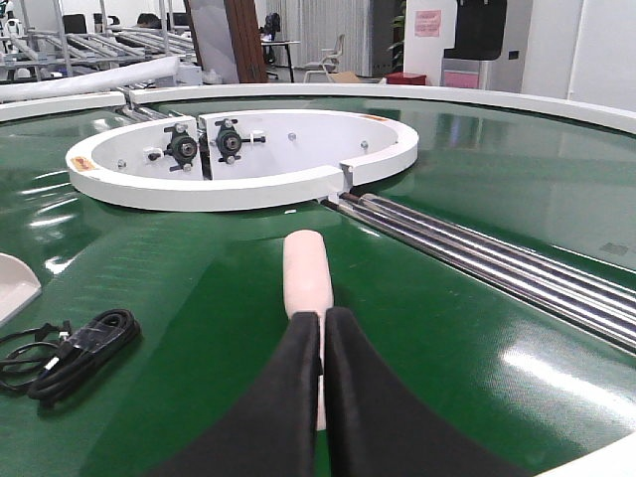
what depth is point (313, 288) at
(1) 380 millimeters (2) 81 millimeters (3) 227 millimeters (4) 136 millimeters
1
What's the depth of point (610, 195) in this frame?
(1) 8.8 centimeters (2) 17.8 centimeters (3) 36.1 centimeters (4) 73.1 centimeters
4
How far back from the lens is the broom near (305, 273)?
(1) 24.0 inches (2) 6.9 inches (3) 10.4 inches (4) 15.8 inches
4
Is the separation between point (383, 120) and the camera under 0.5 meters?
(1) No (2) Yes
1
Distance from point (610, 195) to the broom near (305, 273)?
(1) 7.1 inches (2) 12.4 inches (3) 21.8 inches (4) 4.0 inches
3
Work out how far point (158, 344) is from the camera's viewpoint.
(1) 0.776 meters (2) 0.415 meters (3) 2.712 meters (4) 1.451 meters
2
